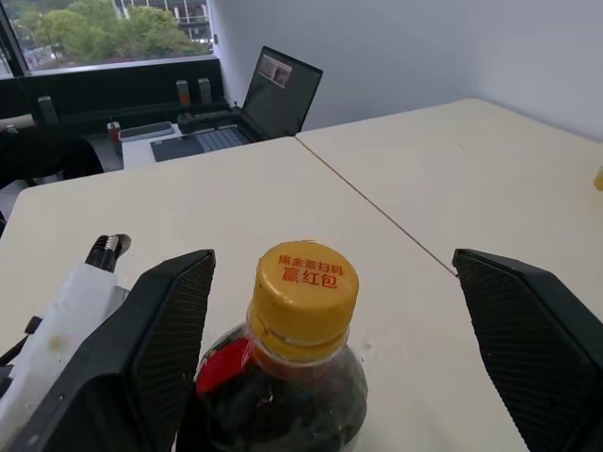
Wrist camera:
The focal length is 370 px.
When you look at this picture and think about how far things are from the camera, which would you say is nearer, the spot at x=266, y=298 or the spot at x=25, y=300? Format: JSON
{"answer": "spot at x=266, y=298"}
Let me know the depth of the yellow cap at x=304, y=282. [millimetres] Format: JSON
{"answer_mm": 89}
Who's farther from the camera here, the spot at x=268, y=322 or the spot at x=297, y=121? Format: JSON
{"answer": "spot at x=297, y=121"}
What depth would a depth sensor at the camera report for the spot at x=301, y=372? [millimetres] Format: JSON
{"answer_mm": 100}
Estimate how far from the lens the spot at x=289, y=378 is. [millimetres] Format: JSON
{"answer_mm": 100}
